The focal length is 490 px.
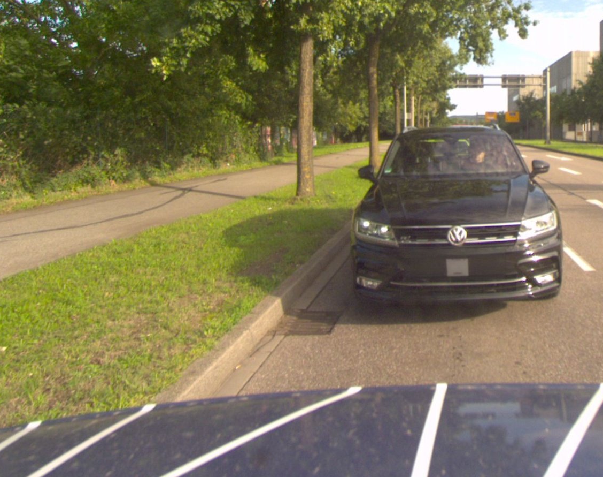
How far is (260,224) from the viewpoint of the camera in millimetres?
9285

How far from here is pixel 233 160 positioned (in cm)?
1962

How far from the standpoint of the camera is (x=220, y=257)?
7036 mm

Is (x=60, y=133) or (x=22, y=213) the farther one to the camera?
(x=60, y=133)

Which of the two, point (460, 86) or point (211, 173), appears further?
point (460, 86)

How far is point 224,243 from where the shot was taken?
26.0 feet

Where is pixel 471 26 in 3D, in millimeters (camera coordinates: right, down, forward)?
(5593, -7070, 14815)

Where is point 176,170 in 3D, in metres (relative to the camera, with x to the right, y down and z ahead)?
(-3.47, -2.11, 15.92)

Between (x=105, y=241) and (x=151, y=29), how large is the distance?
3.40 m

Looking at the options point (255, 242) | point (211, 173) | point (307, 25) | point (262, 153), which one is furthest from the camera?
point (262, 153)

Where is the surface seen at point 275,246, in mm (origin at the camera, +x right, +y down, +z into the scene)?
(-280, 86, 7374)

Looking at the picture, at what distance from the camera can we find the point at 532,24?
46.5 ft

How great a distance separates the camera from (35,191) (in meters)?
11.2

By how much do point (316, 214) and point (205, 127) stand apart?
8927 millimetres

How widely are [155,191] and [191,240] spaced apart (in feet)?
20.6

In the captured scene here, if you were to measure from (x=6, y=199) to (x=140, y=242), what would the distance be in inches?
149

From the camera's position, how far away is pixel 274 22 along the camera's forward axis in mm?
11566

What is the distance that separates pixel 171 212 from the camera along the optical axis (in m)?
10.9

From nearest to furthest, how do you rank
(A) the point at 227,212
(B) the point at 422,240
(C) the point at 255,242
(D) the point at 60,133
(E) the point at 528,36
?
1. (B) the point at 422,240
2. (C) the point at 255,242
3. (A) the point at 227,212
4. (D) the point at 60,133
5. (E) the point at 528,36

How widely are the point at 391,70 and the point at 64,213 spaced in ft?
53.0

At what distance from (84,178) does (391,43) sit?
13076mm

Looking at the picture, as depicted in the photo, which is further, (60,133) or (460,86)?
(460,86)

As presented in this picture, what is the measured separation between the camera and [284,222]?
29.2 feet
